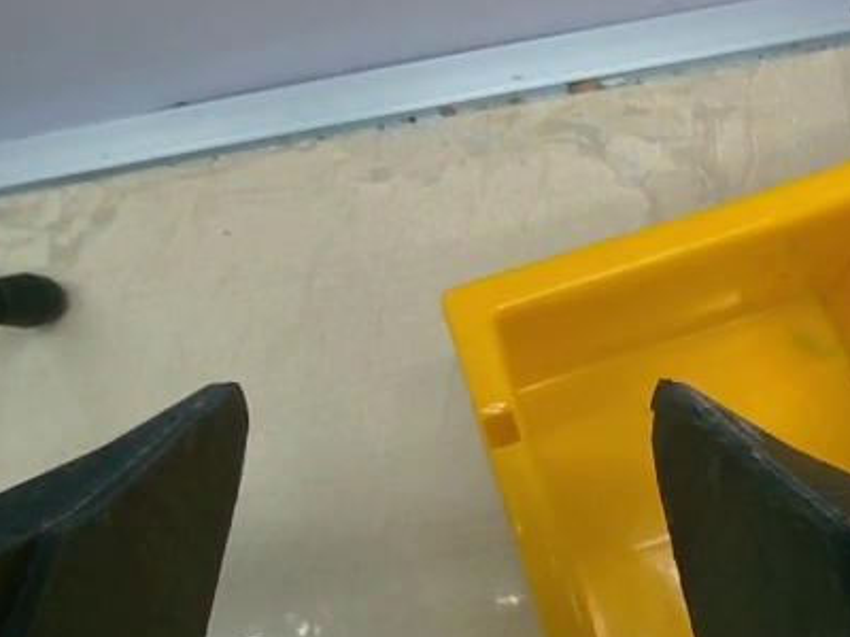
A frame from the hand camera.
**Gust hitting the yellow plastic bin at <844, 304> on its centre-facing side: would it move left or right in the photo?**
Right.

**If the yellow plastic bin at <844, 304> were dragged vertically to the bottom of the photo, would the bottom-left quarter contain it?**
No.

